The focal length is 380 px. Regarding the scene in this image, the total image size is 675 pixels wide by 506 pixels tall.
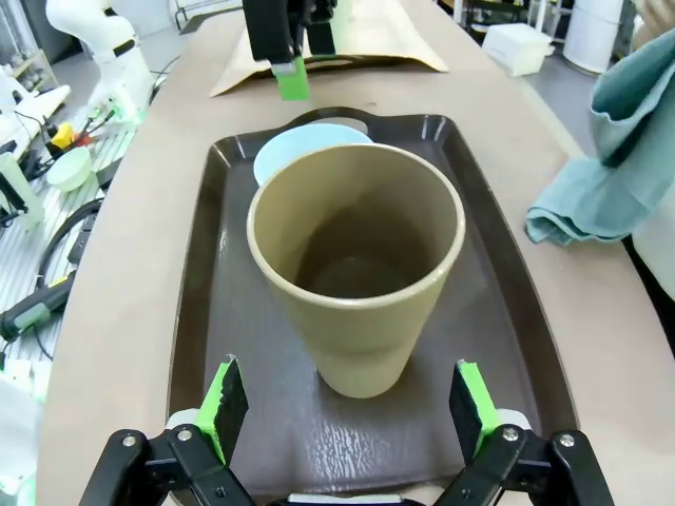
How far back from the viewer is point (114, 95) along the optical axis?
0.739m

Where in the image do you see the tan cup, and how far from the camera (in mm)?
[360, 265], 238 mm

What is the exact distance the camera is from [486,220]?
0.338 meters

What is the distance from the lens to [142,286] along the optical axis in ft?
1.100

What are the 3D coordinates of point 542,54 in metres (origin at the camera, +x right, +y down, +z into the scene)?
(1.352, -1.402, 2.069)

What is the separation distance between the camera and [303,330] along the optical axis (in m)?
0.162

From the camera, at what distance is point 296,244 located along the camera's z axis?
201 millimetres

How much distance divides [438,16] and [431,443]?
813 millimetres

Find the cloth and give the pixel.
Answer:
(621,158)

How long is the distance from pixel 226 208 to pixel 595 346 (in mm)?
373

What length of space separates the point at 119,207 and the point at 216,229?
156 millimetres

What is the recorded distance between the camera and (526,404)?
248mm

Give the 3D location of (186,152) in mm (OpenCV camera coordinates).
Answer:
(-201, -141, 452)

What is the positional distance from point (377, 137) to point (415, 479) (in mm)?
355

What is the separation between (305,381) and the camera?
0.889ft

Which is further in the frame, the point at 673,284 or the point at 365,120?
the point at 365,120

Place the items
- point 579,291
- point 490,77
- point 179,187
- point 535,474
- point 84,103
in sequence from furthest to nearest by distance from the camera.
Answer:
1. point 84,103
2. point 490,77
3. point 179,187
4. point 579,291
5. point 535,474

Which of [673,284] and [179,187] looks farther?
[179,187]

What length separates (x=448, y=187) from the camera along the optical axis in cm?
15.2
